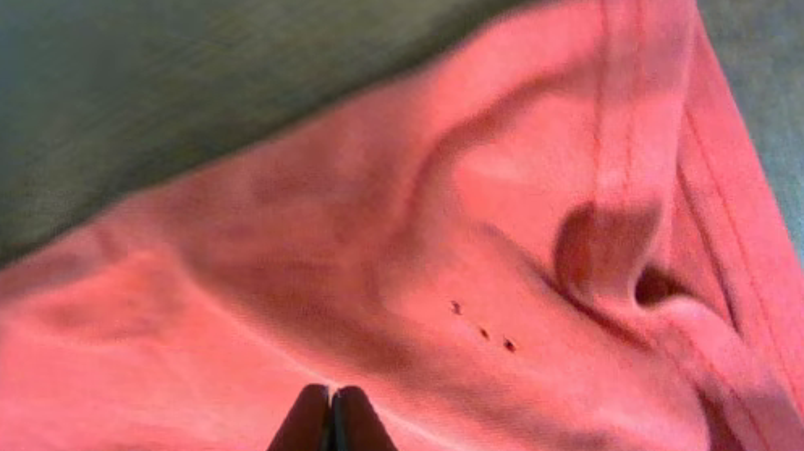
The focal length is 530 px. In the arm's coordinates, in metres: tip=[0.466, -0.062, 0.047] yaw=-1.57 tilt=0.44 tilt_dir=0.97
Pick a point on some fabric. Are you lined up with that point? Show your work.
Fabric: at (494, 249)
Where the gripper would land: (403, 314)
Gap right in the picture ≈ 0.023 m
Gap up in the picture ≈ 0.021 m
Picture right, in the arm's axes = (cos(yaw), sin(yaw)) = (cos(-1.57), sin(-1.57)) = (0.001, -1.000)
Picture up, in the arm's axes = (-sin(yaw), cos(yaw)) = (1.000, 0.001)
Move = gap right · picture right + gap up · picture up = 0.023 · (0.001, -1.000) + 0.021 · (1.000, 0.001) = (0.021, -0.023) m
New position = tip + move = (0.466, -0.062) + (0.021, -0.023) = (0.487, -0.085) m
Distance to move = √(0.021² + (-0.023)²) = 0.031 m
Lined up (within 0.02 m)? 0.031 ≥ 0.02, so no
